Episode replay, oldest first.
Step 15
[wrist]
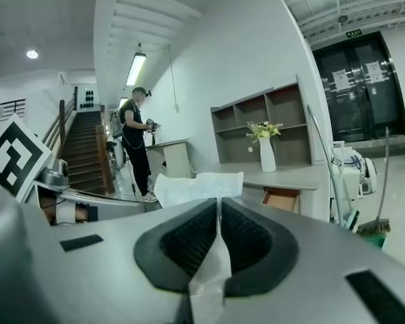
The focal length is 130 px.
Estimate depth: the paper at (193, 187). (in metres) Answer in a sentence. That's 0.124 m.
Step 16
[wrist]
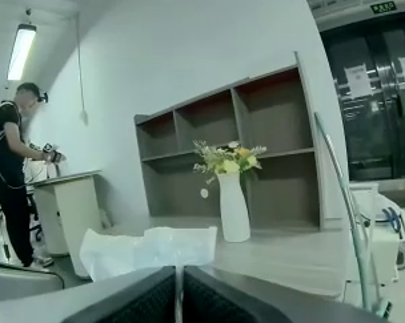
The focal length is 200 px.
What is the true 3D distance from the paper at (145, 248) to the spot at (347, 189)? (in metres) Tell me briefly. approx 0.720 m
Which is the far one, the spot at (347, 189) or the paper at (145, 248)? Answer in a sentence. The spot at (347, 189) is further away.
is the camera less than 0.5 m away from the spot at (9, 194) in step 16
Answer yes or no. no
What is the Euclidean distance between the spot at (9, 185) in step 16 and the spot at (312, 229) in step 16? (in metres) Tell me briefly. Looks like 1.886 m.
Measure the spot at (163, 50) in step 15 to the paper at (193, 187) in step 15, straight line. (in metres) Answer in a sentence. It's about 3.132 m.
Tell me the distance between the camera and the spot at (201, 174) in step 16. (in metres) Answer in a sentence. The camera is 1.032 m from the spot at (201, 174) in step 16.
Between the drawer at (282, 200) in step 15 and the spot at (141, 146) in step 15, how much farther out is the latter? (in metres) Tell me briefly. by 1.133 m
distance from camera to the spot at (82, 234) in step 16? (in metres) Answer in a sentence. I'd say 1.180 m.
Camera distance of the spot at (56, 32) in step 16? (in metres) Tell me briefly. Roughly 1.970 m.
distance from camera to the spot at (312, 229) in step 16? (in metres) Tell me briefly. About 0.639 m from the camera.
